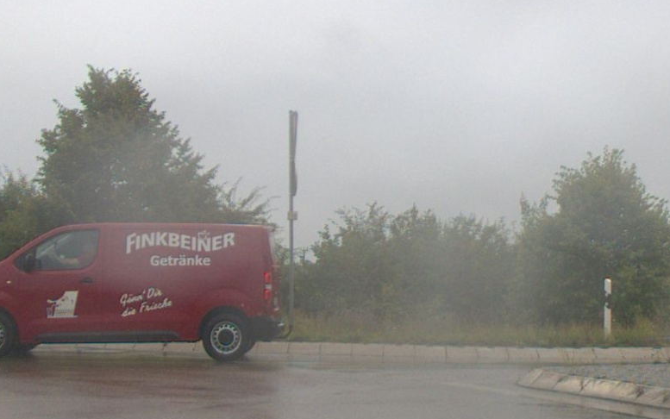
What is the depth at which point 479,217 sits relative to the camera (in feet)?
136

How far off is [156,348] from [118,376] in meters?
0.63

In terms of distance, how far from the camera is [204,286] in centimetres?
2011

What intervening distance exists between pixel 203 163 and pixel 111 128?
2.75 metres

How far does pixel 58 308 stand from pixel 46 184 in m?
11.8

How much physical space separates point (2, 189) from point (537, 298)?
14.1 m

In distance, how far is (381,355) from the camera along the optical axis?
73.1 ft

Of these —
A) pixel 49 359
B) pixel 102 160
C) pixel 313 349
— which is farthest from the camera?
pixel 102 160

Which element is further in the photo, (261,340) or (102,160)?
(102,160)

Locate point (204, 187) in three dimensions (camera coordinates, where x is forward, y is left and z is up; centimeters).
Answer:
(3149, 288, 47)

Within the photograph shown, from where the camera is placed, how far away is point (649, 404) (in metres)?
14.1

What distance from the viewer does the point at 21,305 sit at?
65.8 ft

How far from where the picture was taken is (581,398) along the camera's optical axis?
15461mm

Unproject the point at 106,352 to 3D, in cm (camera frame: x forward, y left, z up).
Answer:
(2175, 348, -210)

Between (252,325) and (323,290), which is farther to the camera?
(323,290)

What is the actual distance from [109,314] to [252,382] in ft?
7.26

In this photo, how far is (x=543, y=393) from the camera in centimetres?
1575

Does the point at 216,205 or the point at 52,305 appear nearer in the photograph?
the point at 52,305

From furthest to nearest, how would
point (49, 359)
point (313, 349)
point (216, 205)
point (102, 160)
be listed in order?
1. point (216, 205)
2. point (102, 160)
3. point (313, 349)
4. point (49, 359)

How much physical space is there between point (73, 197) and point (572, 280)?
10918 mm

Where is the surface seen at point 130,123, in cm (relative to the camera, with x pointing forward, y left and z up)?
(3020, 433, 174)

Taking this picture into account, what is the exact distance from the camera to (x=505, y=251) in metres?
38.8

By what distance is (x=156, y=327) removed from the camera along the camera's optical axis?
20.1 metres
